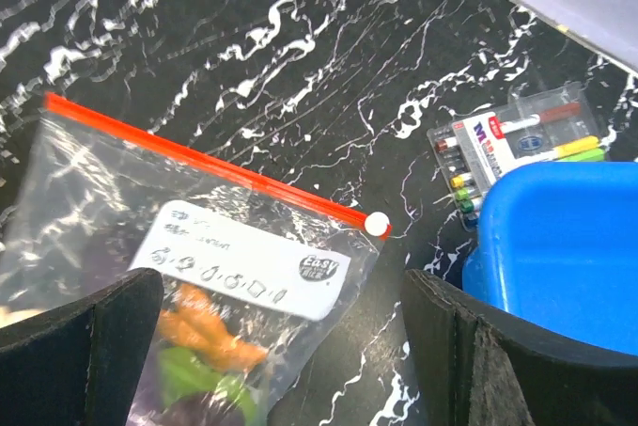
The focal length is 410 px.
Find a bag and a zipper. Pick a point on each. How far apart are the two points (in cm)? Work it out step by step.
Bag: pixel (129, 182), depth ~ 36.9 cm
Zipper: pixel (60, 105), depth ~ 38.7 cm
Difference in the image plane ~ 10.6 cm
Depth difference = 38.7 - 36.9 = 1.8 cm
Total distance = sqrt(difference in the image plane**2 + depth difference**2) = sqrt(10.6**2 + 1.8**2) = 10.8 cm
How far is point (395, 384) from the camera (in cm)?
32.7
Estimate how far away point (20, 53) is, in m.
0.402
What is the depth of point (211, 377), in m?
0.320
